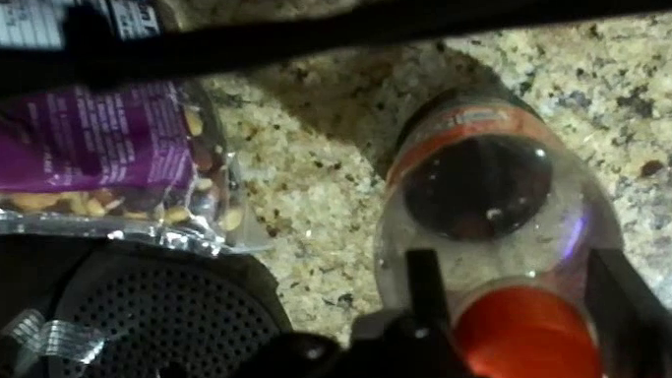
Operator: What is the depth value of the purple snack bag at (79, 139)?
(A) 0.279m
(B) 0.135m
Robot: (A) 0.279m
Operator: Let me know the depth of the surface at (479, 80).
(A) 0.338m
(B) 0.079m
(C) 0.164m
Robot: (A) 0.338m
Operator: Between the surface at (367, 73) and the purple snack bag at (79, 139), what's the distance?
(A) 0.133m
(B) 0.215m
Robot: (A) 0.133m
